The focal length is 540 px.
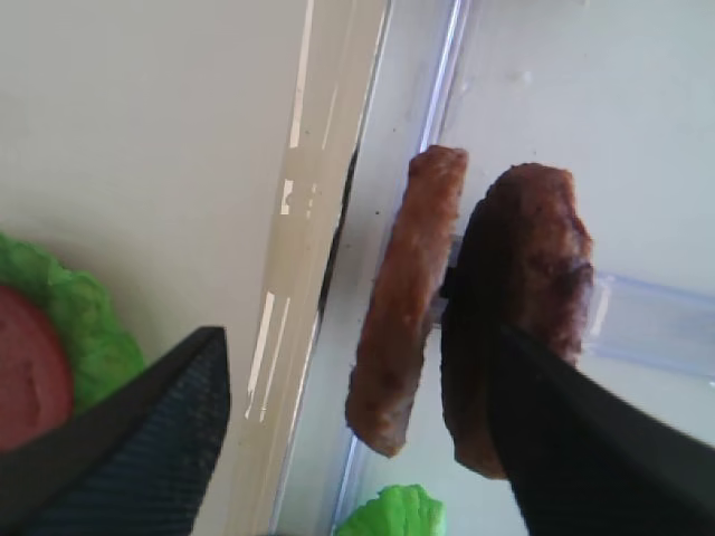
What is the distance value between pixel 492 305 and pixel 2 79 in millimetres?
188

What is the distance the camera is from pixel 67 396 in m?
0.190

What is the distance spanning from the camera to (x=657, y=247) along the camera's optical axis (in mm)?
216

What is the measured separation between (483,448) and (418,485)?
0.244 ft

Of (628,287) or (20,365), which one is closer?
(20,365)

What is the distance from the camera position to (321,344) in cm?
21.8

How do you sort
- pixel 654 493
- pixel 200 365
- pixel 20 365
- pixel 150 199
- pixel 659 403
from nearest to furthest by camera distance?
pixel 654 493 → pixel 200 365 → pixel 20 365 → pixel 150 199 → pixel 659 403

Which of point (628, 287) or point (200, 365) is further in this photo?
point (628, 287)

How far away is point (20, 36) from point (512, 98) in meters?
0.180

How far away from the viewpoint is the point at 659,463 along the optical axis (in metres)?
0.067

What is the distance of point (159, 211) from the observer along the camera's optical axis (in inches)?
8.08

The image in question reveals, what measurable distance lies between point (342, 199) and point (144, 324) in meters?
0.090

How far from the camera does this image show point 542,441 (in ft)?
0.304

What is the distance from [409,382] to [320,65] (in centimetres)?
12.7

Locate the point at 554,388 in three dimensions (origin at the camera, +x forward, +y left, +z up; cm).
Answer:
(9.0, -3.2, -2.3)

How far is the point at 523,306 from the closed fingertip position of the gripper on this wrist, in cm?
4.0

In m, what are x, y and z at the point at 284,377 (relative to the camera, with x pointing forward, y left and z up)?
(0.217, 0.030, -0.051)

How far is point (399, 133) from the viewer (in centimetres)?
20.8

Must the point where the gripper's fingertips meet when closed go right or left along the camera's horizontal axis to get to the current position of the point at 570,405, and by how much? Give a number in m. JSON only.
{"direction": "right", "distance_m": 0.033}

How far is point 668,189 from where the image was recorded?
21.3 centimetres

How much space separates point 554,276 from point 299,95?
122mm

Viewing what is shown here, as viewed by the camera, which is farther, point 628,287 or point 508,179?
point 628,287

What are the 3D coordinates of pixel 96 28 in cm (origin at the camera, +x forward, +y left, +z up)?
(19.6, 9.4, 7.9)

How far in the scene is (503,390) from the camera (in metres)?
0.111

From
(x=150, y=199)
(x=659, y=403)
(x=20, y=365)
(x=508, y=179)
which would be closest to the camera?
(x=508, y=179)

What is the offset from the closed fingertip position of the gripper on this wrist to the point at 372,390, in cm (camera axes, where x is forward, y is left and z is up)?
(0.3, -0.3, -0.7)

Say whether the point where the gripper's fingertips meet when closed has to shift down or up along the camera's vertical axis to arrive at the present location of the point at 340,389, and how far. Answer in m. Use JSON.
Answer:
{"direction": "down", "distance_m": 0.031}
